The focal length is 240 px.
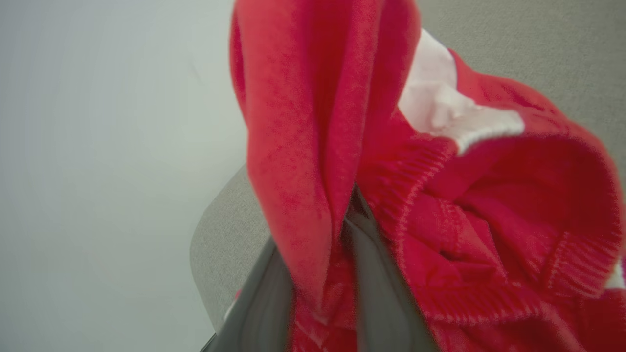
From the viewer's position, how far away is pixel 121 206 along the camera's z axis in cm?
34.7

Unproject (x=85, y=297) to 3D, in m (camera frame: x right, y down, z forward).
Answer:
(-0.370, 0.203, 0.367)

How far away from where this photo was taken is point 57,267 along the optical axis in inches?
12.64

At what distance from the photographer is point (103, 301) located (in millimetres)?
392

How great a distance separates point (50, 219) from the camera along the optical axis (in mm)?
295

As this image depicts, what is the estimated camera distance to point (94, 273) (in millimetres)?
360

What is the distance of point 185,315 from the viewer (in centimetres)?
49.7

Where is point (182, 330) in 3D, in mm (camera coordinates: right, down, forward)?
(-286, 343, 505)

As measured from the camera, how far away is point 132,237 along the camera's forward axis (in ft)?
1.233

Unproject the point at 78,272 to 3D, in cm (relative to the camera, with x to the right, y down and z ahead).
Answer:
(-35.7, 15.1, 34.3)

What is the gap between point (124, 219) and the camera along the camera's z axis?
0.357 m

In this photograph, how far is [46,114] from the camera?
27.1 centimetres
